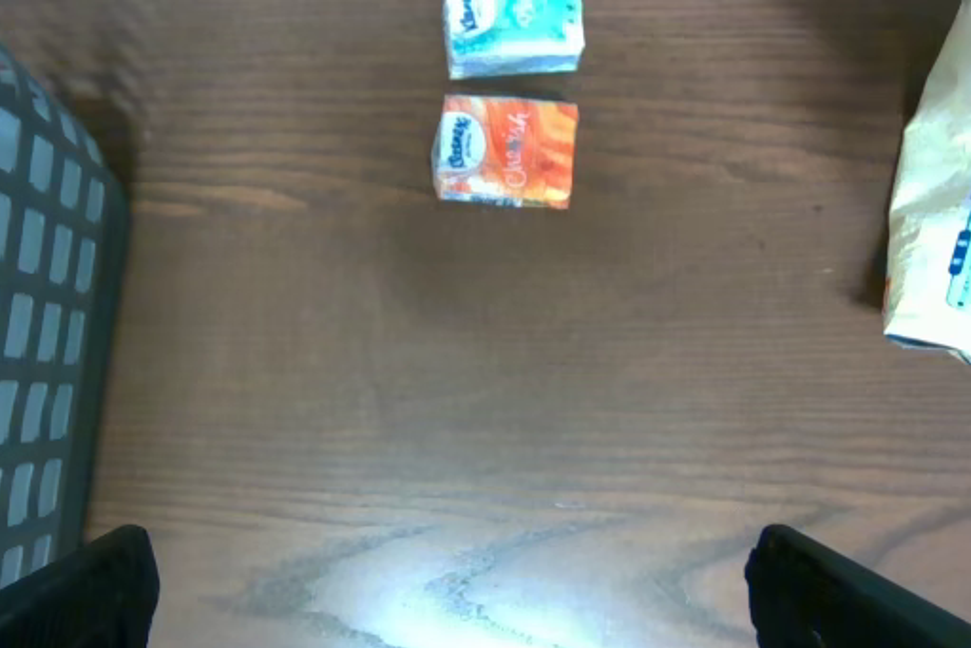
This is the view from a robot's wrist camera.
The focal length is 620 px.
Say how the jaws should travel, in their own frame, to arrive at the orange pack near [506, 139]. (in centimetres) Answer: 3.2 centimetres right, 2.5 centimetres up and 27.2 centimetres forward
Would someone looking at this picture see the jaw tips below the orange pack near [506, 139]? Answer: yes
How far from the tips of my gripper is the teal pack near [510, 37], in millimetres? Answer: 312 millimetres
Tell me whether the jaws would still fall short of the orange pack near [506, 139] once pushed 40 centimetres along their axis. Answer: no
